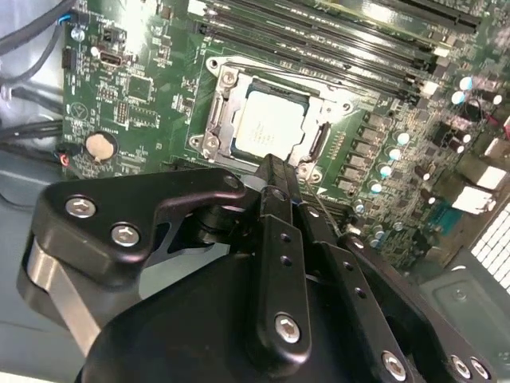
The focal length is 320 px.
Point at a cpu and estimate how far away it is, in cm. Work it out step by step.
Pixel: (270, 128)
Endpoints: (238, 116), (301, 137)
Apparent size = √((301 - 238)² + (137 - 116)²) = 66 px
Actual size ≈ 4.6 cm
Depth = focal length · actual size / apparent size = 320 · 4.6 / 66 = 22.3 cm
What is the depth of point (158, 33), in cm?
20.1
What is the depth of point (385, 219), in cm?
26.1
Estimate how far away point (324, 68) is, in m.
0.206
